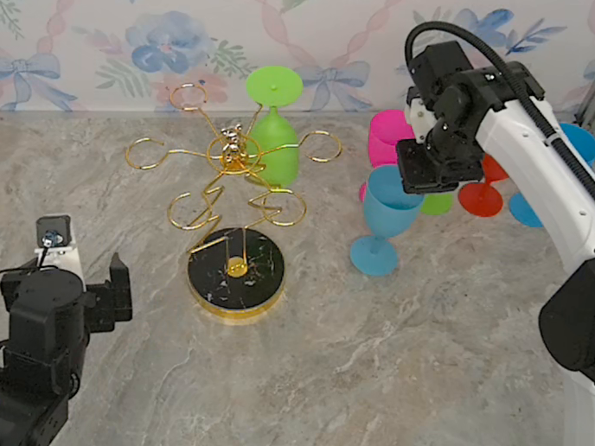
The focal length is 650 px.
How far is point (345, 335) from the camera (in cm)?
95.5
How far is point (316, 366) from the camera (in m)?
0.927
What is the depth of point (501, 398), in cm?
89.7
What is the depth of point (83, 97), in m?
1.246
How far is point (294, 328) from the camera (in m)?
0.961
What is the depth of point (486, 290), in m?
1.001
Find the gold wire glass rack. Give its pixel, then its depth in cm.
(236, 272), 99.9 cm
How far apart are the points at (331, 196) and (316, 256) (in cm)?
12.7
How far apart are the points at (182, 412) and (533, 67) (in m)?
0.867
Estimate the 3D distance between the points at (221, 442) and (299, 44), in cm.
67.2
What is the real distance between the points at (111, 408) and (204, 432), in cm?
13.2
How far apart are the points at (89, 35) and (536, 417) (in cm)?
92.0
